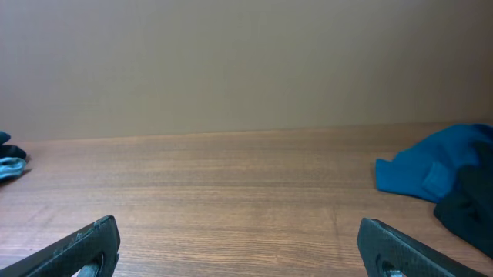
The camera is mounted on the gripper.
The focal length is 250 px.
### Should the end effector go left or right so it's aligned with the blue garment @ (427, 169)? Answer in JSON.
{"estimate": "right"}

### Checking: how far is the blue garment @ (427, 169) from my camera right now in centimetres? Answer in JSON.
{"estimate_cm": 40.0}

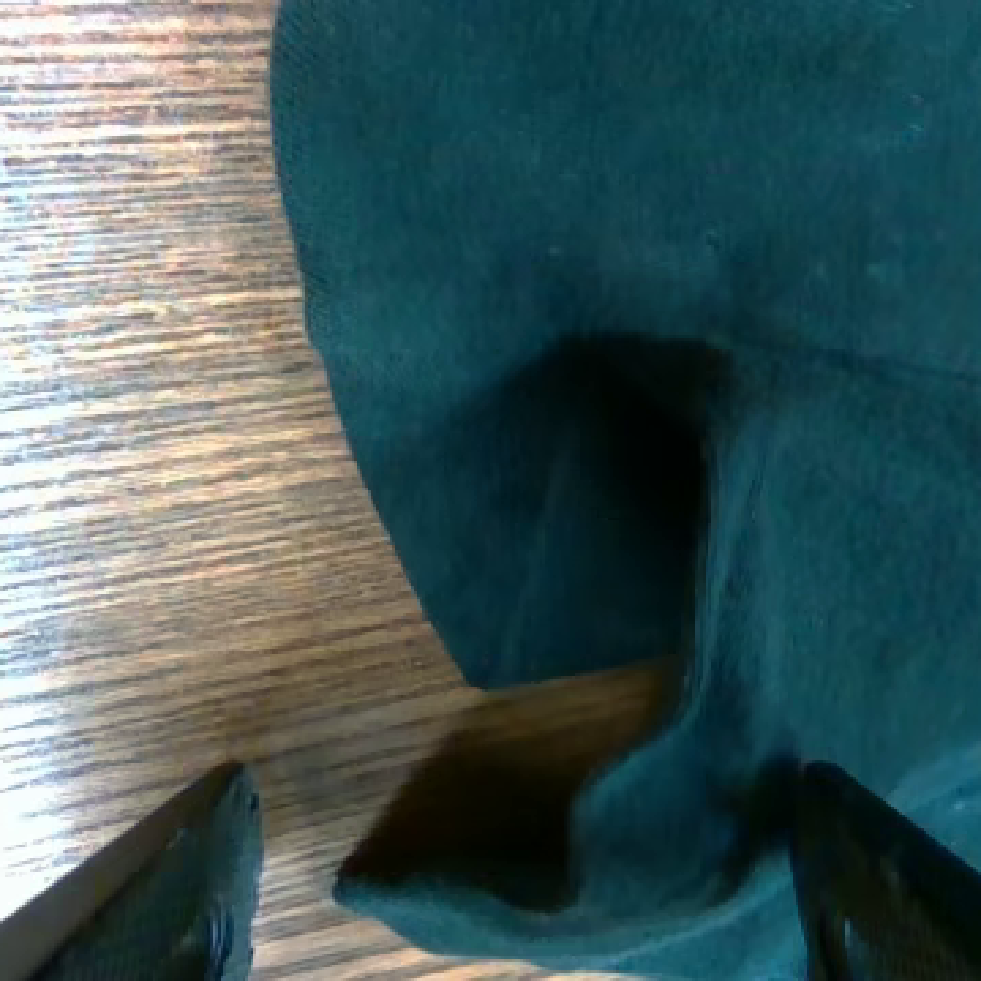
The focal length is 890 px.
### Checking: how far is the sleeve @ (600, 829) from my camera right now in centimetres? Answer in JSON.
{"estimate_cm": 11.0}

